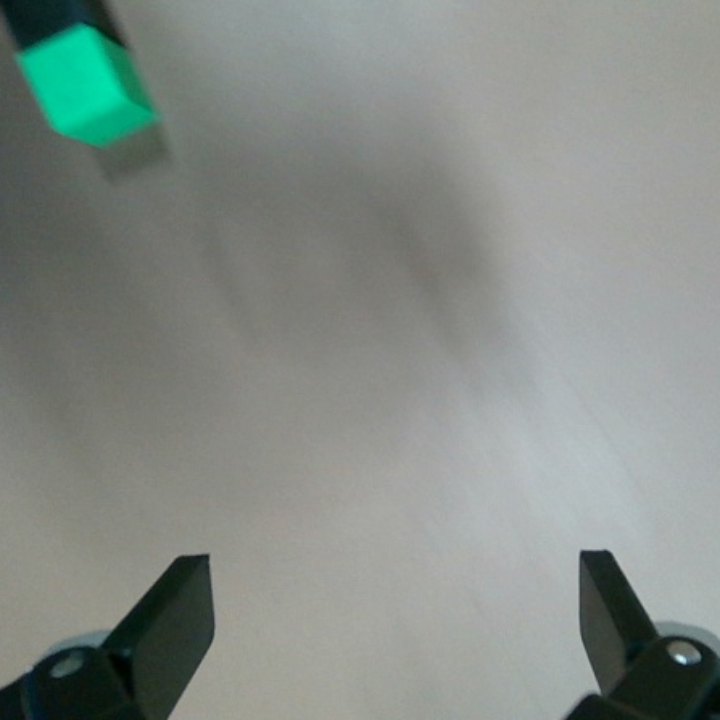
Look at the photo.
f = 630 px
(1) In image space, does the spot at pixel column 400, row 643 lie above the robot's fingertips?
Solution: no
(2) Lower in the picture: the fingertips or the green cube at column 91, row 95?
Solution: the fingertips
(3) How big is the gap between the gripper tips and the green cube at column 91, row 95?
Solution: about 24.4 cm
